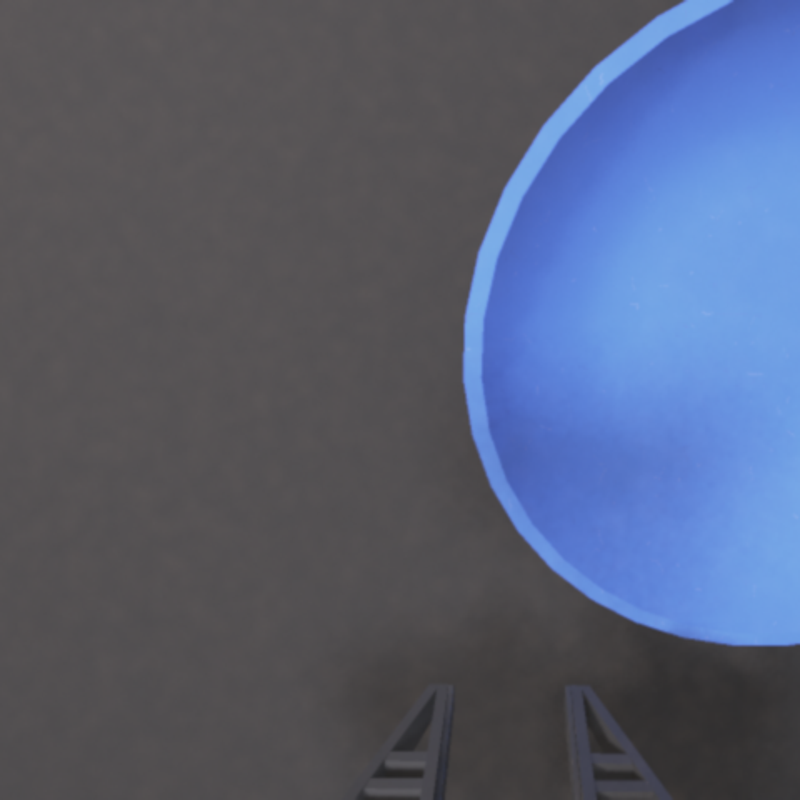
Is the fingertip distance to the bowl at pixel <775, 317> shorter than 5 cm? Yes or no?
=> no
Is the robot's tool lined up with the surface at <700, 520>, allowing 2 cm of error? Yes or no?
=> no
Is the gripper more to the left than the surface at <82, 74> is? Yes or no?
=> no
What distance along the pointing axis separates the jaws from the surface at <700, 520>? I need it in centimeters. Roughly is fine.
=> 6
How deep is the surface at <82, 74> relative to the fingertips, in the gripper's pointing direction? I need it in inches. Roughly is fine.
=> 2
